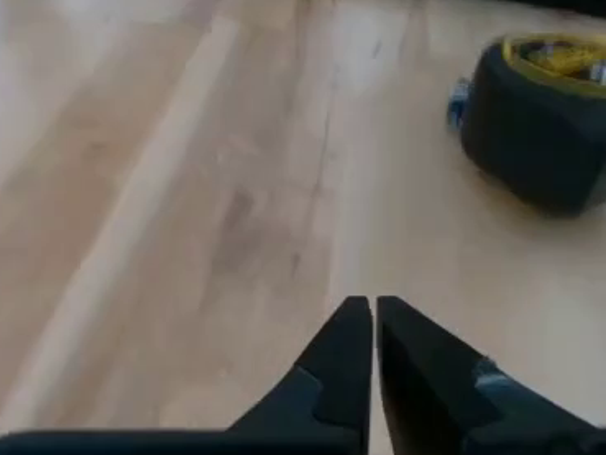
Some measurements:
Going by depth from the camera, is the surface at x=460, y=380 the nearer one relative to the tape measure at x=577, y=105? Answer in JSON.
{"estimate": true}

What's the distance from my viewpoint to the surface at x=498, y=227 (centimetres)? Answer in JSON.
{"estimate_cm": 23}

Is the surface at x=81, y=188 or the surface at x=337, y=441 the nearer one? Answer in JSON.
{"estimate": "surface at x=337, y=441"}

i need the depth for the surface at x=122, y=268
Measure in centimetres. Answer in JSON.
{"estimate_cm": 19}

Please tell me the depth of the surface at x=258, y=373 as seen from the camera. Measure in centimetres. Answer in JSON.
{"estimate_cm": 17}

